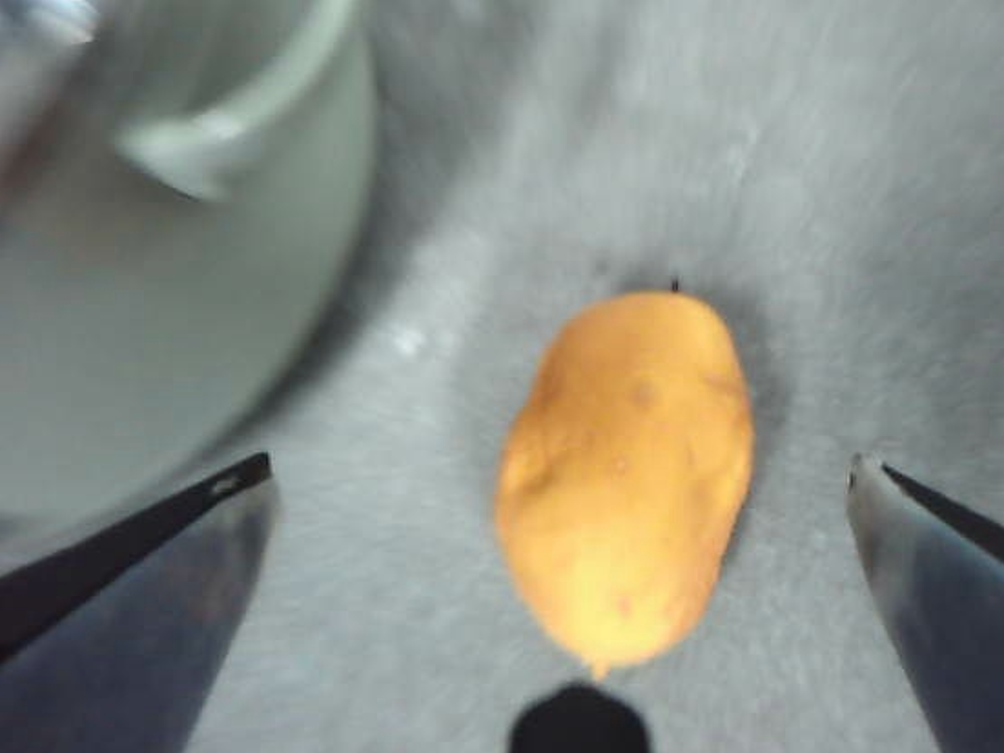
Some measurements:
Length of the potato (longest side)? About 91 mm.
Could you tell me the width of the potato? I'd estimate 60 mm.
